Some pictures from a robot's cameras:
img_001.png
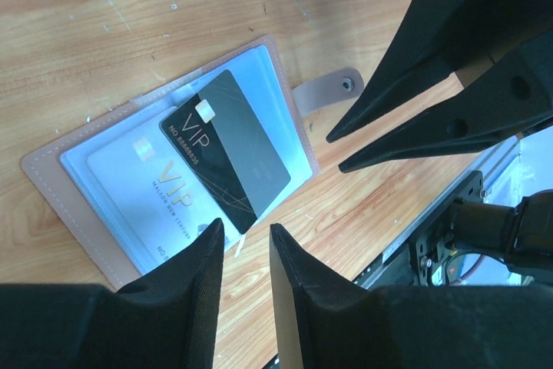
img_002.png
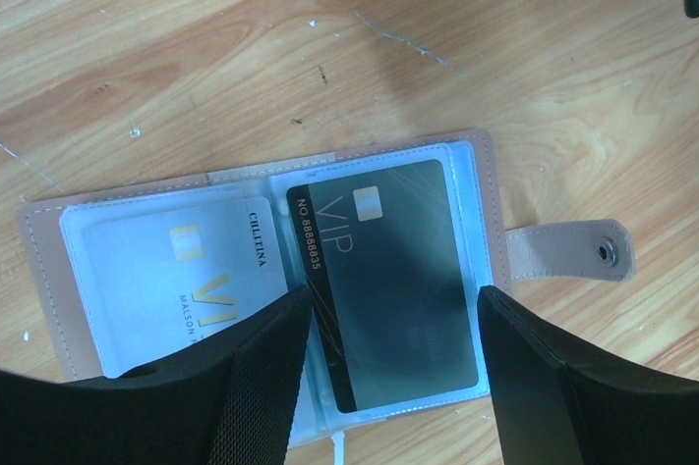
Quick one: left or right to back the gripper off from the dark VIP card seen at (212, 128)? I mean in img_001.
right
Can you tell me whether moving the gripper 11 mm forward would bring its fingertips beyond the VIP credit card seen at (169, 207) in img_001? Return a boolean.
false
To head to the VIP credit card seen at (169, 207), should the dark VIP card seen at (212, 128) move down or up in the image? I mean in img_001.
down
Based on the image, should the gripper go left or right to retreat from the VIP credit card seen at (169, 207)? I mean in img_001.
right
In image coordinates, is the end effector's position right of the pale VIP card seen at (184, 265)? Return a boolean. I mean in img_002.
true
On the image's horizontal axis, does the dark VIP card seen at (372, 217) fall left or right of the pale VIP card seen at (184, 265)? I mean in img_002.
right
